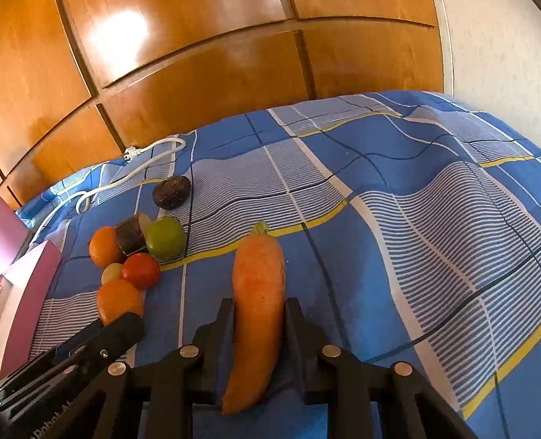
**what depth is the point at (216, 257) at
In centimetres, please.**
I'd estimate 17 cm.

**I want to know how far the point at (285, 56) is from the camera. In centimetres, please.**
It's 37 cm away.

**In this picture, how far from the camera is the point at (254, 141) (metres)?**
Its depth is about 0.30 m.

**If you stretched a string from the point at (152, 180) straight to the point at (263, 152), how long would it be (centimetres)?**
They're about 15 cm apart.

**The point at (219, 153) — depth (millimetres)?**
The depth is 297 mm.

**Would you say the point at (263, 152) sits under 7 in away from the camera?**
No

